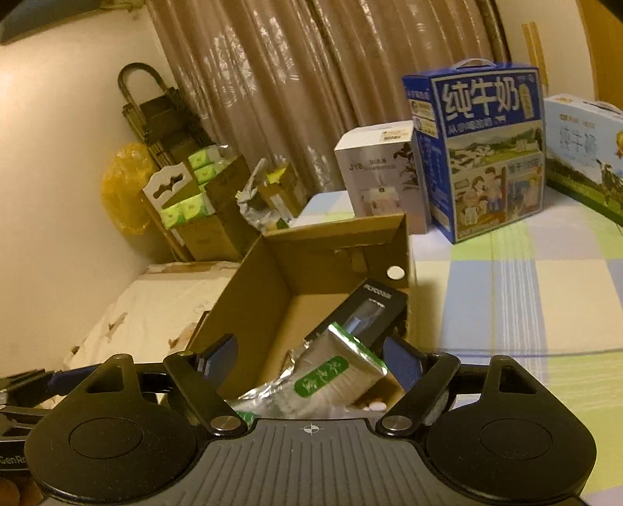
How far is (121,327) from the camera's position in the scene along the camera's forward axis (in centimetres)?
116.3

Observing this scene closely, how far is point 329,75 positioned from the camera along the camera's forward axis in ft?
3.972

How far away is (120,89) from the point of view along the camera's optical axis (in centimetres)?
124.9

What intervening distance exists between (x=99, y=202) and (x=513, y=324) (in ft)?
5.804

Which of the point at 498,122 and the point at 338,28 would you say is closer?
the point at 498,122

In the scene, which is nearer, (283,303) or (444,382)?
(444,382)

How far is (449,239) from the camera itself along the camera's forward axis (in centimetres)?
45.9

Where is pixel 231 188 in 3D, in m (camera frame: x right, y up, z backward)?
(-0.353, 0.357, -1.232)

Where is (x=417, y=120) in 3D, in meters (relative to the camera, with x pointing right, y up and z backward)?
(0.165, 0.230, -0.389)

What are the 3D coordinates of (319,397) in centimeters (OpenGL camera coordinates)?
(0.7, -11.8, -25.0)

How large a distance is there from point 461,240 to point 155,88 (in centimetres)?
203.7

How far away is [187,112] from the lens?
166.0 centimetres

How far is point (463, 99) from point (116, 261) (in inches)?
67.23

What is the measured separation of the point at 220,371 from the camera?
0.106 m

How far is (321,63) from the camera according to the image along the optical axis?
3.898ft

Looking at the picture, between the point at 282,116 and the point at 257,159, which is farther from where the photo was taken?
the point at 257,159

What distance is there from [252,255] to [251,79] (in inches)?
57.43

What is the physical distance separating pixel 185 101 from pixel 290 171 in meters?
1.180

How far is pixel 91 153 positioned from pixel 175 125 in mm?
599

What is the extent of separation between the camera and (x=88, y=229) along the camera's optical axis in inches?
48.15

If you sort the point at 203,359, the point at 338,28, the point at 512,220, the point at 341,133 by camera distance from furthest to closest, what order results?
1. the point at 341,133
2. the point at 338,28
3. the point at 512,220
4. the point at 203,359

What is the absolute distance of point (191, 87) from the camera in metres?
1.574

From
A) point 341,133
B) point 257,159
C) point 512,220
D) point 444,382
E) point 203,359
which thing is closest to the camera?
point 444,382
